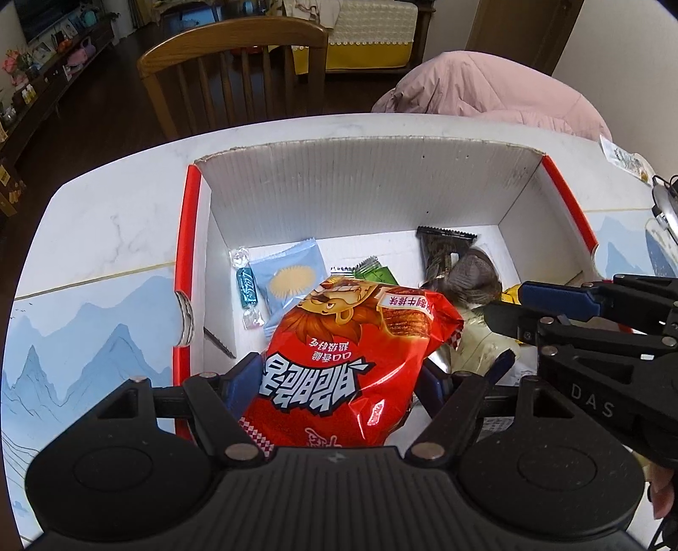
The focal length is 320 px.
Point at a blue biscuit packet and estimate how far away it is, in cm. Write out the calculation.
Pixel: (286, 276)
Opposite edges: (263, 297), (326, 273)
Size in pixels = sqrt((326 - 263)^2 + (297 - 273)^2) = 67 px
True size: about 5.3 cm
Distance = focal length * true size / size in pixels = 320 * 5.3 / 67 = 25.3 cm
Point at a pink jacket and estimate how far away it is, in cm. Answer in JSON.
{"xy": [488, 87], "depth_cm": 49.9}
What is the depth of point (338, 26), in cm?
124.9
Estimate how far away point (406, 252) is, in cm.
28.2
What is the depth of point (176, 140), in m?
0.707
